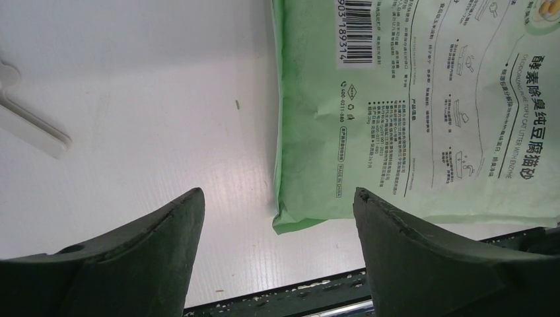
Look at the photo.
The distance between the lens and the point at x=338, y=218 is 25.8cm.
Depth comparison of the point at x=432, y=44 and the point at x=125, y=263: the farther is the point at x=432, y=44.
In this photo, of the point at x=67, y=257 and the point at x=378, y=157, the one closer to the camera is the point at x=67, y=257.
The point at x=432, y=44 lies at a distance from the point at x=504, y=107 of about 9.6cm.
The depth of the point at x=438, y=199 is 27.0cm.
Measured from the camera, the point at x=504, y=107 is 25.5cm away.
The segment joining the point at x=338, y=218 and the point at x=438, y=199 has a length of 10.1cm.
